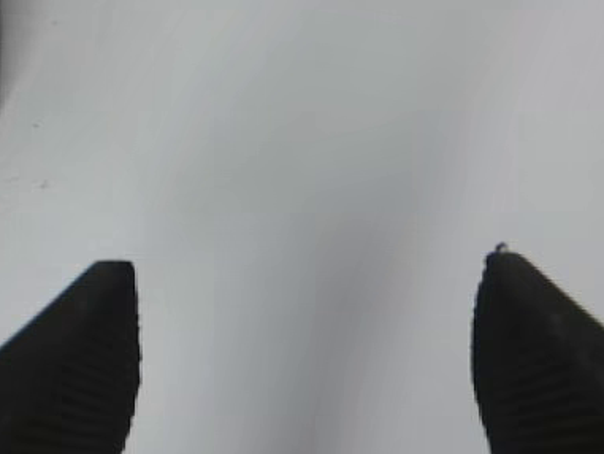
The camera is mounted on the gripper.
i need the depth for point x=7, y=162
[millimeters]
about 402 millimeters
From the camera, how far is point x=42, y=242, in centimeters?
about 40.8 centimeters
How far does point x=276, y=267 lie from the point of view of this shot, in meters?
about 0.424 meters
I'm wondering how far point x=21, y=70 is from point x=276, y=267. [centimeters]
about 16.7 centimeters
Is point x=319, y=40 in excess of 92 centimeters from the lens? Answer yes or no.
no
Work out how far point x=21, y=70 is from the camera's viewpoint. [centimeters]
about 39.9 centimeters
